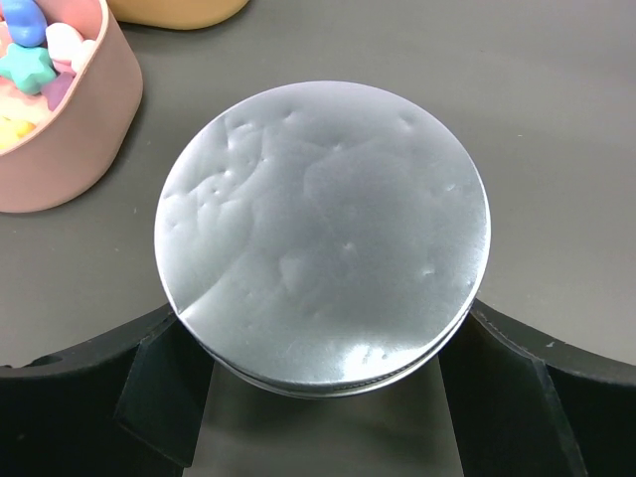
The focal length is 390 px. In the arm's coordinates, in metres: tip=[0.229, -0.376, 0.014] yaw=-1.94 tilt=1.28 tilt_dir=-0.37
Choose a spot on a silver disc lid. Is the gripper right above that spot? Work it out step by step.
Silver disc lid: at (323, 223)
Spot straight below the gripper: (325, 289)
Offset right in the picture ≈ 0.003 m
Offset up in the picture ≈ -0.002 m
Picture right, in the arm's axes = (cos(yaw), sin(yaw)) = (cos(-1.94), sin(-1.94)) = (-0.361, -0.933)
Picture up, in the arm's axes = (-sin(yaw), cos(yaw)) = (0.933, -0.361)
Move = offset right × picture right + offset up × picture up = 0.003 × (-0.361, -0.933) + (-0.002) × (0.933, -0.361) = (-0.003, -0.002) m
Target = tip + move = (0.229, -0.376) + (-0.003, -0.002) = (0.226, -0.378) m
Length of the move = √((-0.003)² + (-0.002)²) = 0.004 m
Lined up (within 0.02 m)? 0.004 < 0.02, so yes
